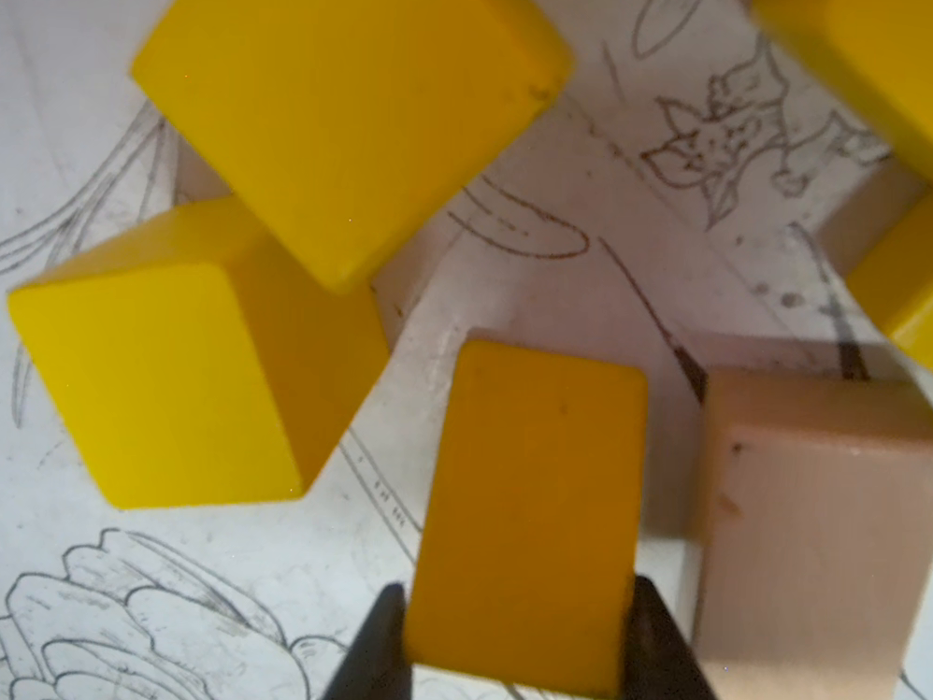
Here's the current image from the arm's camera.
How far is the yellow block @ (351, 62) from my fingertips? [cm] 7.9 centimeters
